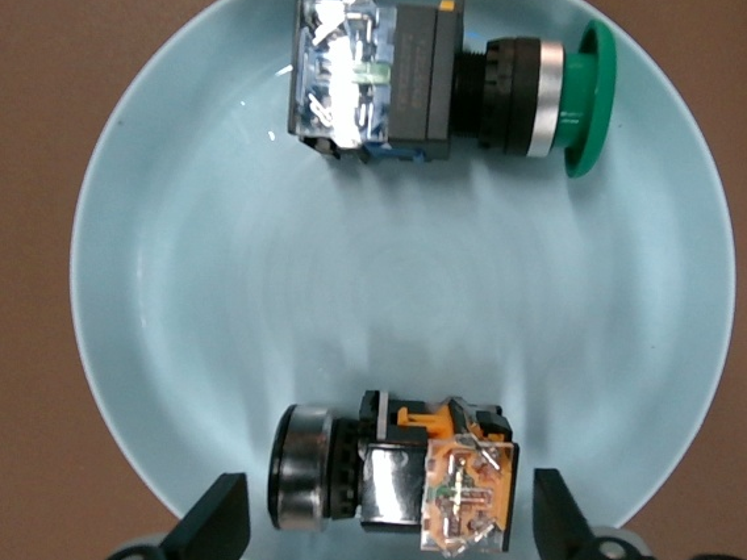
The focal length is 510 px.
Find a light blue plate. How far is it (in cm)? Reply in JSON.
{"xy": [255, 275], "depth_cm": 15.9}
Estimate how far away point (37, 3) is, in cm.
15.1
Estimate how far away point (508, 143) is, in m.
0.132
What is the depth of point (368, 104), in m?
0.126
